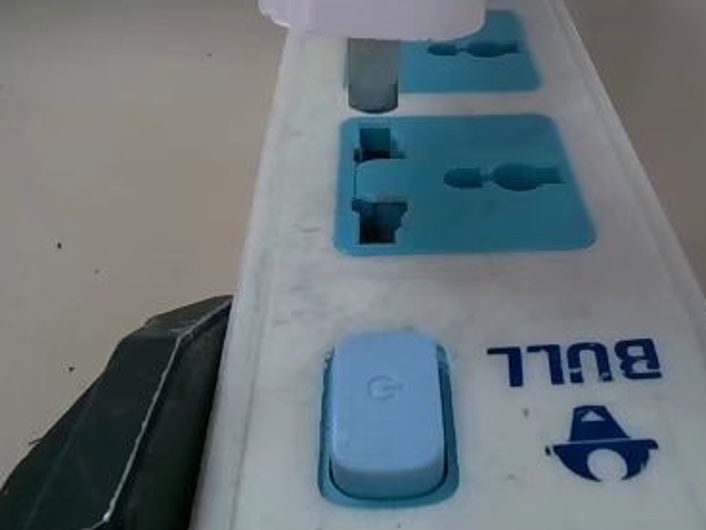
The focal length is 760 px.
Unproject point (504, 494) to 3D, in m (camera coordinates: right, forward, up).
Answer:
(0.013, 0.065, -0.020)

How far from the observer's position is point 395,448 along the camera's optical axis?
0.07 m

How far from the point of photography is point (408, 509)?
65mm

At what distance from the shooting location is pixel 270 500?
6.6cm

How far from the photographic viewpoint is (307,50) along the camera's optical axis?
128 millimetres

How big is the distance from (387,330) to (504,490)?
0.02m

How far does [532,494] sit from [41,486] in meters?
0.04

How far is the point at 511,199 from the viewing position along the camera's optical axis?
3.68 inches

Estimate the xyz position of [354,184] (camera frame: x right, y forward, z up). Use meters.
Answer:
(0.000, 0.097, 0.010)

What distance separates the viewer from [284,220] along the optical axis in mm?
94

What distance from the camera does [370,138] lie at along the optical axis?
0.351ft

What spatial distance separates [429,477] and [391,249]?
30 millimetres

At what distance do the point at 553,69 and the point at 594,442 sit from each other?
7.3cm

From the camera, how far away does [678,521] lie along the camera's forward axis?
0.06 meters

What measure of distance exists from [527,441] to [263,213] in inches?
1.75

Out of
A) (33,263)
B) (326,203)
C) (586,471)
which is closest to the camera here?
(586,471)

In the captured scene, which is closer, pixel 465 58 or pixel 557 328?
pixel 557 328

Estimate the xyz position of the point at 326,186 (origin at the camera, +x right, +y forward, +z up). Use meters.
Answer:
(-0.003, 0.099, 0.010)

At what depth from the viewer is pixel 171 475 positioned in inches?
2.67

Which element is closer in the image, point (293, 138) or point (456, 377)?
point (456, 377)

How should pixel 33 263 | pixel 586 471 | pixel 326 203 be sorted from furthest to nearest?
pixel 33 263 > pixel 326 203 > pixel 586 471
